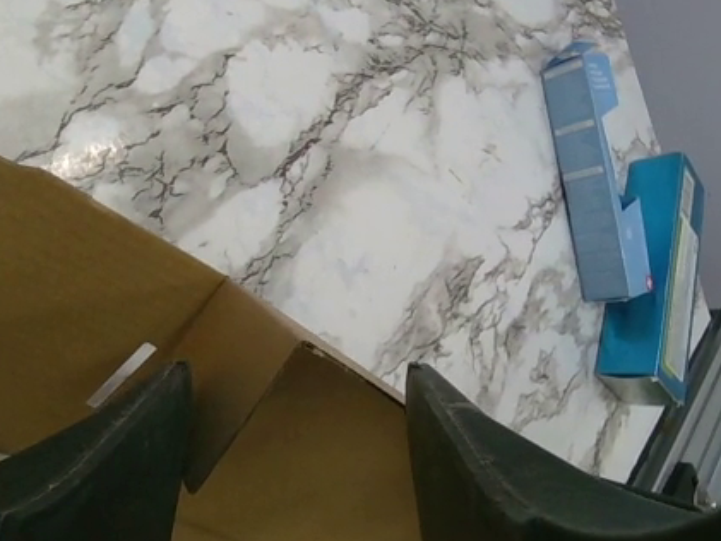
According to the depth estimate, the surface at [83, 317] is 168 millimetres from the camera.
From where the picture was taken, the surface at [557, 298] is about 436 millimetres away.
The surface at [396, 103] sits 345 millimetres from the camera.
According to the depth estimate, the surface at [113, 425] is 102 millimetres from the camera.
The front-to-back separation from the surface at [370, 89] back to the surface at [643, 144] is 233 millimetres.
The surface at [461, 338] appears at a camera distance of 360 millimetres.
